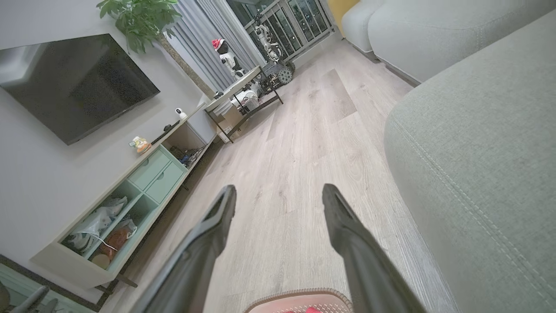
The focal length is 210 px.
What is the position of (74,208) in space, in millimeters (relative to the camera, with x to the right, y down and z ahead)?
(-1373, 350, 1426)

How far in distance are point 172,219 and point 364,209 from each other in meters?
1.587

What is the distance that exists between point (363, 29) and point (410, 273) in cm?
155.3

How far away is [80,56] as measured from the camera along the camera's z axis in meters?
1.824

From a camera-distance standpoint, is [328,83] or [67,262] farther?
[328,83]

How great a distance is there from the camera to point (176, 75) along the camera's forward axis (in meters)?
2.884

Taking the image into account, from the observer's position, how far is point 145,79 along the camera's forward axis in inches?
91.89

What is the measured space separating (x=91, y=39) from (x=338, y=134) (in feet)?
8.016

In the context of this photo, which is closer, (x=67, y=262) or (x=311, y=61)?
(x=67, y=262)

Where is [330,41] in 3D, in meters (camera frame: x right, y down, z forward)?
(0.827, -1.801, 3.383)

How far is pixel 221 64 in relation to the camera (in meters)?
3.551

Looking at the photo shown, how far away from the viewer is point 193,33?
3.354 m

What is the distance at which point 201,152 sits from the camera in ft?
7.218

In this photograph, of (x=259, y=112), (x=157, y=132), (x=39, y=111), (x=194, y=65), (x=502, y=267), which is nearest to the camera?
(x=502, y=267)

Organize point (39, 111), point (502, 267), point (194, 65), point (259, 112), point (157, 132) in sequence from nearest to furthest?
point (502, 267)
point (39, 111)
point (157, 132)
point (259, 112)
point (194, 65)

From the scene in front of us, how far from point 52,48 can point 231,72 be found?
2041mm

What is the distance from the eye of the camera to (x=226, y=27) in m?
3.414

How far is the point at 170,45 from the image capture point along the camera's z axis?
8.759ft

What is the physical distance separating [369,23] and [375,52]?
177mm

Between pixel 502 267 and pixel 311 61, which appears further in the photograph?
pixel 311 61

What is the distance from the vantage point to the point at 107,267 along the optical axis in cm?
131.1

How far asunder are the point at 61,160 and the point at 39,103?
0.420m

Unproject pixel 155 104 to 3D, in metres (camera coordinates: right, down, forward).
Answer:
(-1.356, -0.575, 2.401)
